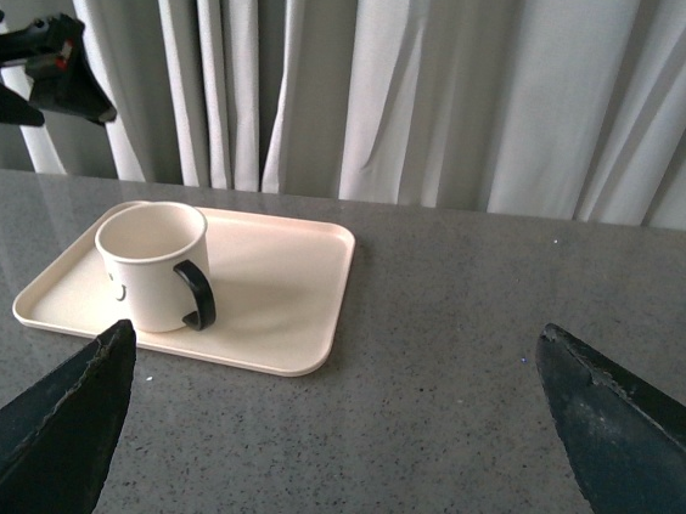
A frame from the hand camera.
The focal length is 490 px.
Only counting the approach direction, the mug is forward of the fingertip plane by thirty-one centimetres.
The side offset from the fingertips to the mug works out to fifteen centimetres left.
